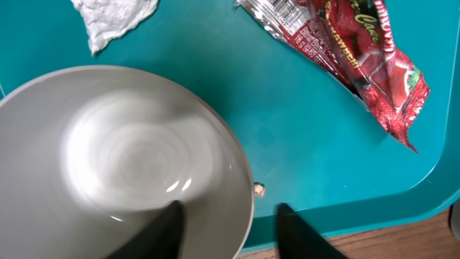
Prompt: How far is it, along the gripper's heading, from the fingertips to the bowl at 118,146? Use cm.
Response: It's 4.7 centimetres.

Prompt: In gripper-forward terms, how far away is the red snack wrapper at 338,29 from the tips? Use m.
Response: 0.043 metres ahead.

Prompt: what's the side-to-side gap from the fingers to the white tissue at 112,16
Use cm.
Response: 5.9 centimetres to the left to line up with the white tissue at 112,16.

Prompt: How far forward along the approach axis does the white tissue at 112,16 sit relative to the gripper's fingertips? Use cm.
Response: Close to 6.0 centimetres.

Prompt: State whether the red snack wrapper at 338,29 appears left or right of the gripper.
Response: Right, as far as I can tell.

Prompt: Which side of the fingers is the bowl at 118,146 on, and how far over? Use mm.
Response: From here, 64 millimetres to the left.

